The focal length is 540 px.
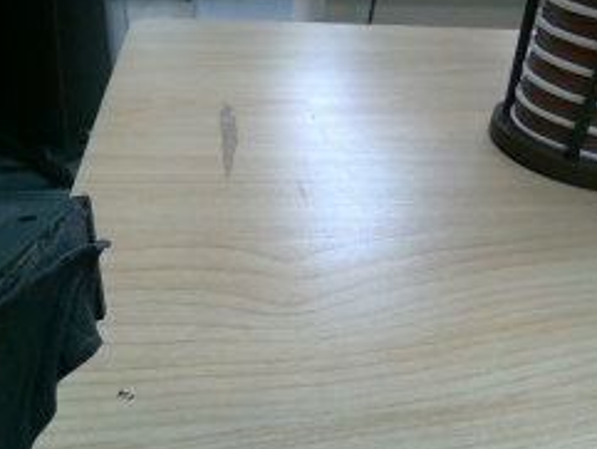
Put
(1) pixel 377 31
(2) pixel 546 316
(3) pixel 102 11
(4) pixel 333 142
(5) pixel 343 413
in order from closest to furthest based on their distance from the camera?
(5) pixel 343 413
(2) pixel 546 316
(4) pixel 333 142
(1) pixel 377 31
(3) pixel 102 11

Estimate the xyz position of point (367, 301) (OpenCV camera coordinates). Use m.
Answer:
(0.026, 0.029, 0.203)

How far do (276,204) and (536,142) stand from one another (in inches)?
6.04

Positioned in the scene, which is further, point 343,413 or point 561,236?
point 561,236

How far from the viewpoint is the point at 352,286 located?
0.210 meters

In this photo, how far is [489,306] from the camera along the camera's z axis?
205mm

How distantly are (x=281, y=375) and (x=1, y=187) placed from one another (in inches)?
53.78

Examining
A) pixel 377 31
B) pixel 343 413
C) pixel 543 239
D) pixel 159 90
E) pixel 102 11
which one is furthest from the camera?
pixel 102 11

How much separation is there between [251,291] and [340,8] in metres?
1.553

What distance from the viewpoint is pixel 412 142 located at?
0.315m

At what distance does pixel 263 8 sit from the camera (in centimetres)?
313.4

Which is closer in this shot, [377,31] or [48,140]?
[377,31]

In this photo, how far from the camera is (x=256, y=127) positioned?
0.318 meters

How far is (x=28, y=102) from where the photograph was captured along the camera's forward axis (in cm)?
132.2

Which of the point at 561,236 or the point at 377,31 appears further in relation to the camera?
the point at 377,31

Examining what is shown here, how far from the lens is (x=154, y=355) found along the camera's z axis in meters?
0.177

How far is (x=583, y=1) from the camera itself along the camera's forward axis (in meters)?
0.254

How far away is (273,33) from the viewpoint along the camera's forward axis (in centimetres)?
47.7

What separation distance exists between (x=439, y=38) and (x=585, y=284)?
351 millimetres

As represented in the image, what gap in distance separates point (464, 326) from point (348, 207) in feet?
0.273

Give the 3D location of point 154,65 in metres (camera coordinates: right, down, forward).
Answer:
(-0.105, -0.116, 0.390)

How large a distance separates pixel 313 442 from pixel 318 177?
0.490ft

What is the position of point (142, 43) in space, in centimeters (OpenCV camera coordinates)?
(-12.5, -14.6, 42.9)
